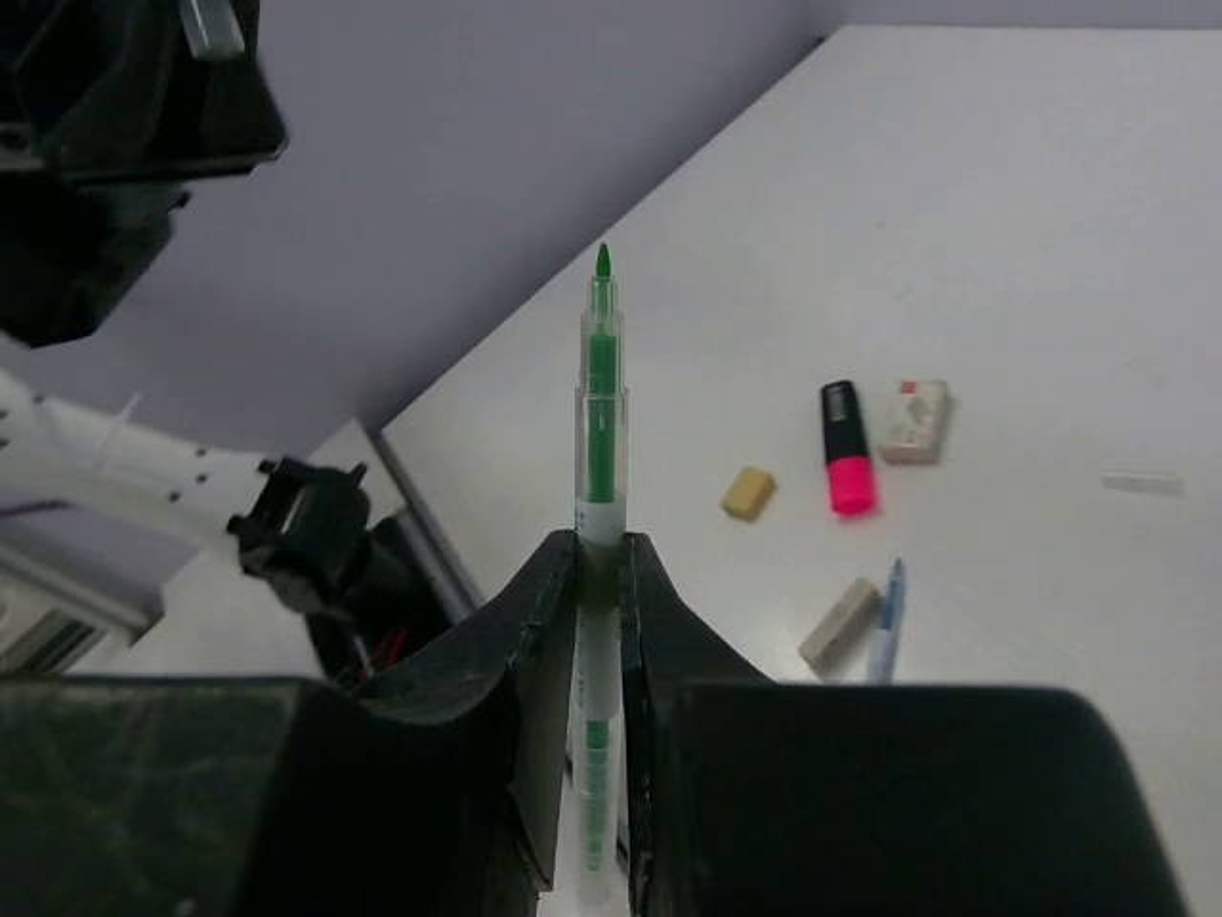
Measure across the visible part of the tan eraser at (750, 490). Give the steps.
True size ≈ 3.5 cm
Opposite edges: (733, 517), (763, 472)
Size in pixels = √((763 − 733)² + (517 − 472)²) = 54 px
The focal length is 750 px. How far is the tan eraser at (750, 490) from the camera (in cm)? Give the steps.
Depth = focal length × true size ÷ size in pixels = 750 × 3.5 ÷ 54 = 48.6 cm
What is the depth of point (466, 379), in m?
0.767
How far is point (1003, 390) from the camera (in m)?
0.455
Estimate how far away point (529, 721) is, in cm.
6.1
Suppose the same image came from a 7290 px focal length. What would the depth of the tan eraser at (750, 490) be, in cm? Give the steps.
Depth = focal length × true size ÷ size in pixels = 7290 × 3.5 ÷ 54 = 472.5 cm
